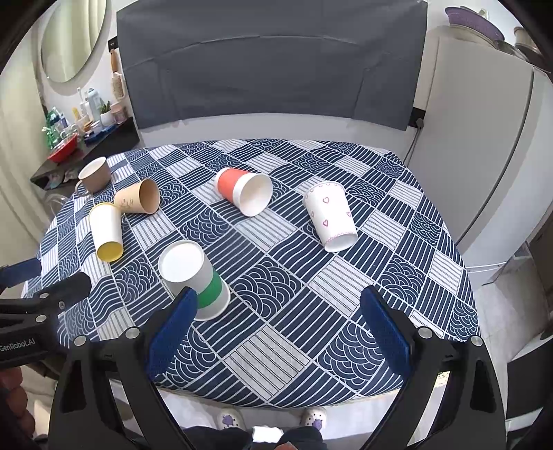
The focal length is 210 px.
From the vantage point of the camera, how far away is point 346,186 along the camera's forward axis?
0.427 m

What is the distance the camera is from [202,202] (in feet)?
1.267

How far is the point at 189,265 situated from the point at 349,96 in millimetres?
761

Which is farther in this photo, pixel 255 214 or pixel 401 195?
pixel 401 195

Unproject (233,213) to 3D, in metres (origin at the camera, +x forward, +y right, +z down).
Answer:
(0.366, -0.074, -0.029)

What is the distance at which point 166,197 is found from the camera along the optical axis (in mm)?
405

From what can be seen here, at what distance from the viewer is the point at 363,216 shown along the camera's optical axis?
1.208 ft

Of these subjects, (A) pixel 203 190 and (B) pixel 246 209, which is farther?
(A) pixel 203 190

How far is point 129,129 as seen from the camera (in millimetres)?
694

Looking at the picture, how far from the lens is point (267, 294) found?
0.273m

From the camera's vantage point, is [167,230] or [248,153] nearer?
[167,230]

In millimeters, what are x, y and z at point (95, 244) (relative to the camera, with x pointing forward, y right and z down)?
(262, -303, 24)

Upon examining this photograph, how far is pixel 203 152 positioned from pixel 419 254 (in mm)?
557

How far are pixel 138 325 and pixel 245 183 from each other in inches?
10.45

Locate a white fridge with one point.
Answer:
(476, 145)

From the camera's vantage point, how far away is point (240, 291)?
27.5cm

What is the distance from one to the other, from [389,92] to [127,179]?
3.001ft

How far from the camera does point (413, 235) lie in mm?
340
